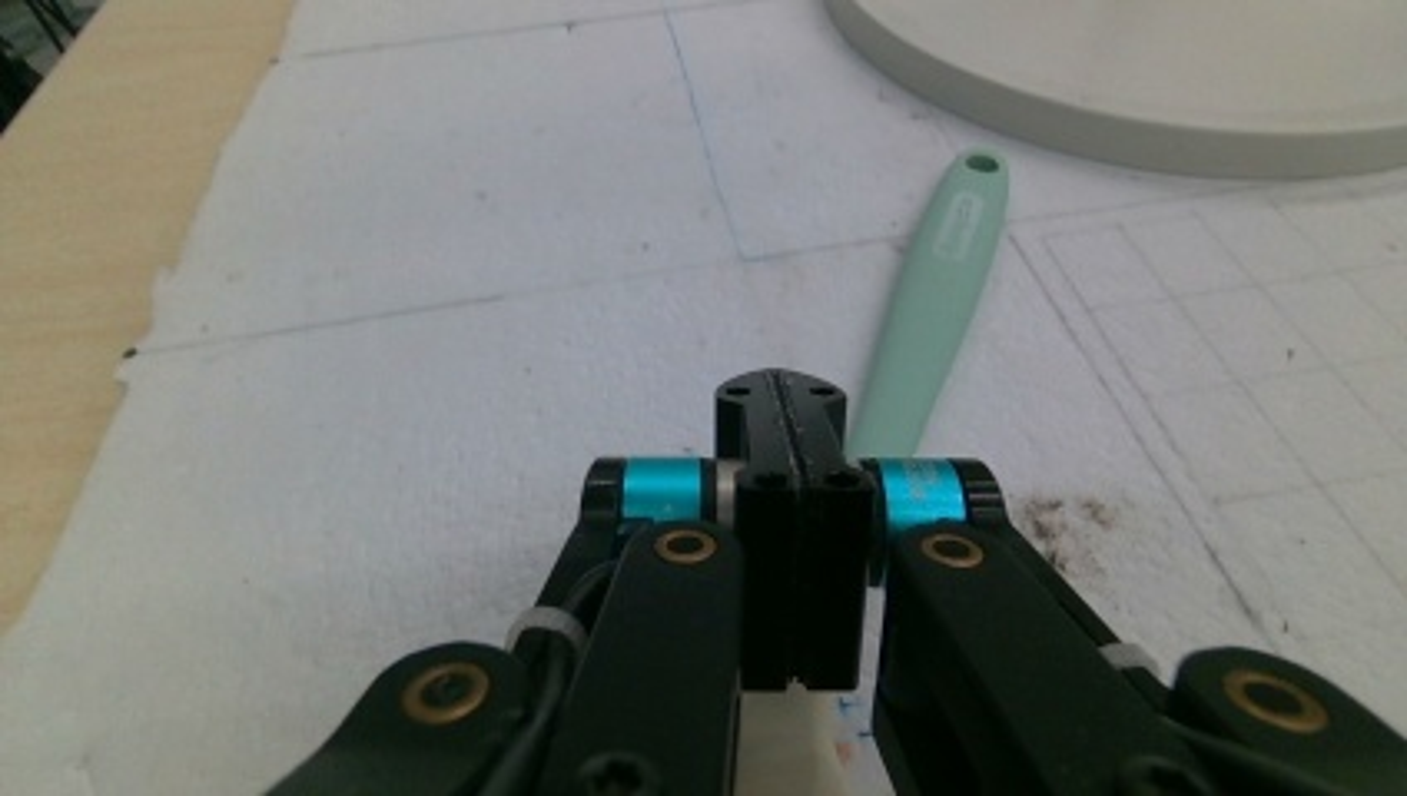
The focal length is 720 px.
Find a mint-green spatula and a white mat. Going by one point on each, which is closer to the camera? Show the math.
Mint-green spatula: pixel (937, 280), depth ~ 15.5 cm
White mat: pixel (413, 217), depth ~ 18.3 cm
Depths: 15.5 < 18.3
Closer: mint-green spatula
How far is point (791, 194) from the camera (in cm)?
18.2
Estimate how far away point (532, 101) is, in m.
0.213
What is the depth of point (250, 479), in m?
0.137
